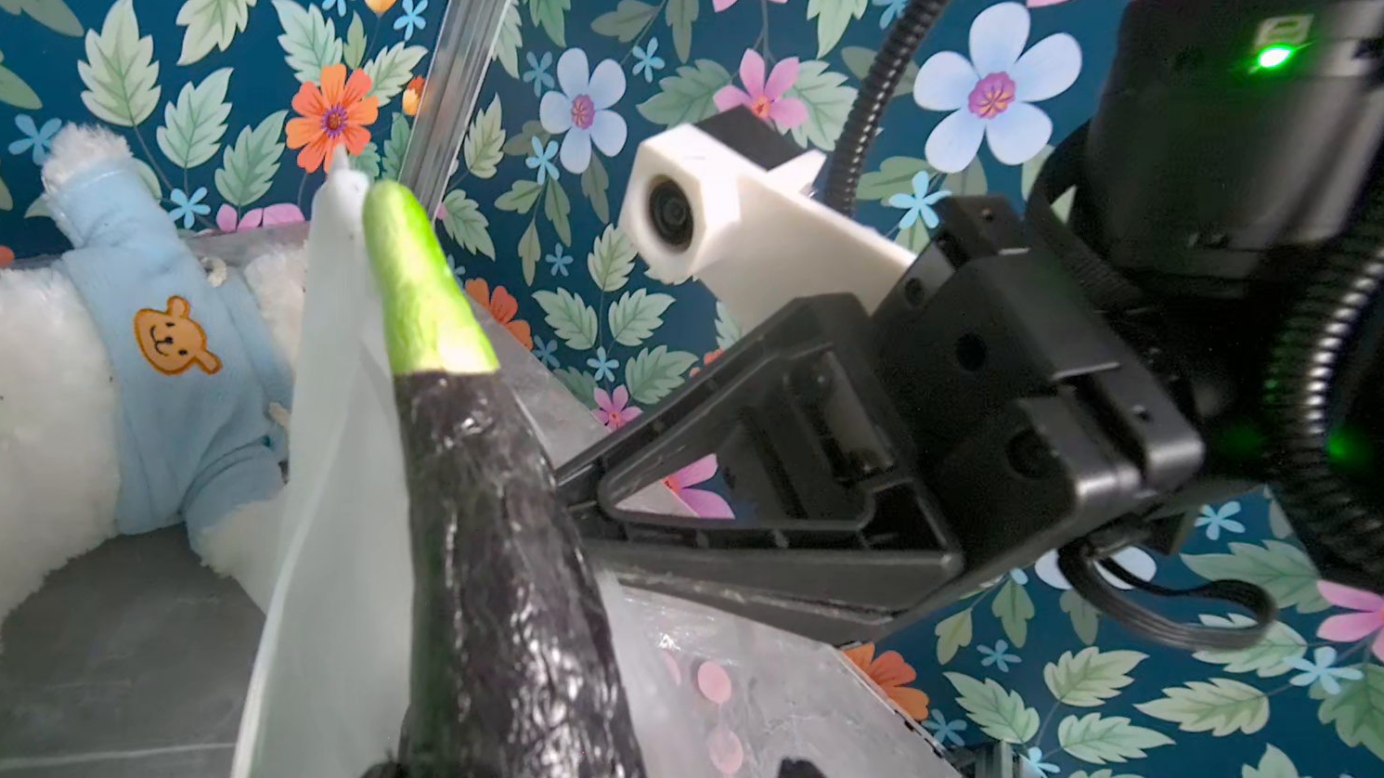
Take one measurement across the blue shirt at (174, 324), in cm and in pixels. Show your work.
Actual size ≈ 15.9 cm
Edges: (142, 182), (219, 520)
Size in pixels = √((219 - 142)² + (520 - 182)²) = 347 px
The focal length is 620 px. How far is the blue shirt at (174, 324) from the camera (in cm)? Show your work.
Distance from the camera = focal length × actual size / size in pixels = 620 × 15.9 / 347 = 28.4 cm
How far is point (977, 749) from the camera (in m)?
0.559
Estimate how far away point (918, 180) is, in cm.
43.7
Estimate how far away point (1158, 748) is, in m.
0.487
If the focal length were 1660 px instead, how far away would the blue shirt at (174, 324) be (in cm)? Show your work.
Distance from the camera = focal length × actual size / size in pixels = 1660 × 15.9 / 347 = 76.1 cm
